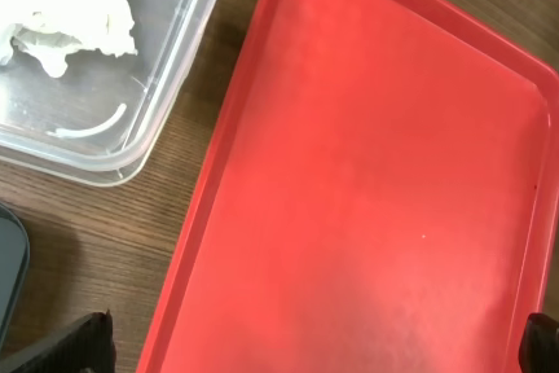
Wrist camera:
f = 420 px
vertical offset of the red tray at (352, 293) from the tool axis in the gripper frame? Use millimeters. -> Down: 127 millimeters
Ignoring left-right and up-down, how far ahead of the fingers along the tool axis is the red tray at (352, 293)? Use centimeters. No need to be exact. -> 16 centimeters
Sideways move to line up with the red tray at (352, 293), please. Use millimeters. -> Right: 23 millimeters
